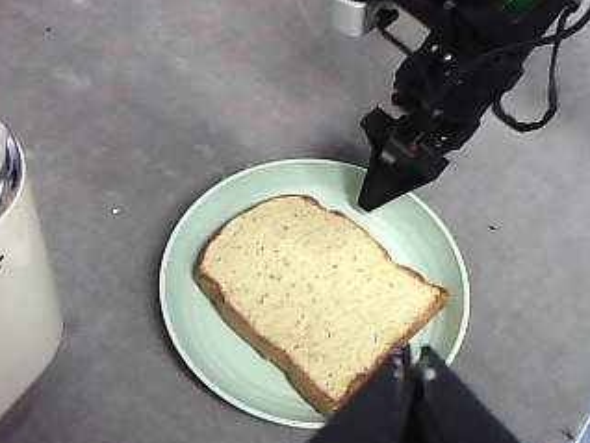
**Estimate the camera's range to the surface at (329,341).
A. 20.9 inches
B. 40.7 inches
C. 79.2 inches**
A

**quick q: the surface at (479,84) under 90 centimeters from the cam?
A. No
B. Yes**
B

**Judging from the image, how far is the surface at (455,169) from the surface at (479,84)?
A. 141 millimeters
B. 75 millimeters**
A

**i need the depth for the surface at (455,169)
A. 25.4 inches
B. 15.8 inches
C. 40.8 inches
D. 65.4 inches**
A

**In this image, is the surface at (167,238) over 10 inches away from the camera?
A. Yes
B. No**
A

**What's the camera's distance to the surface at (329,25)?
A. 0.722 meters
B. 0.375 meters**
A

